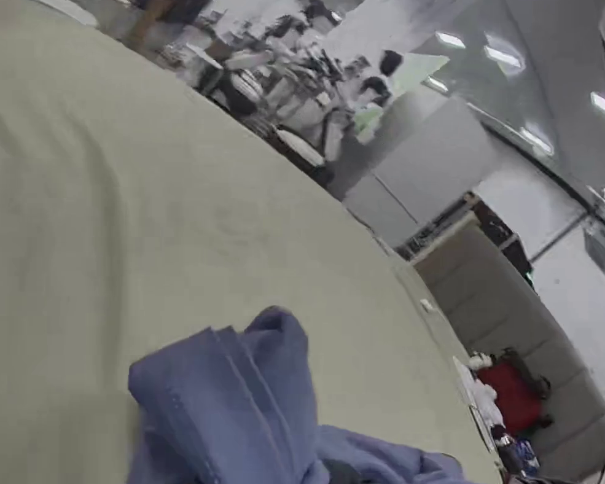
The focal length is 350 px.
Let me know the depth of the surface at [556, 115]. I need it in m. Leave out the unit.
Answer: 6.540
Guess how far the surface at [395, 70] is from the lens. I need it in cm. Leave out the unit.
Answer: 298.9
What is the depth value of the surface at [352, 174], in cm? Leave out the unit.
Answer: 361.2
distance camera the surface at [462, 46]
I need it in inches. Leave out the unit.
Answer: 255.1
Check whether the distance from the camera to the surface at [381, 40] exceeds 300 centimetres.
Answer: Yes
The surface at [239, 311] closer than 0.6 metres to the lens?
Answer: Yes
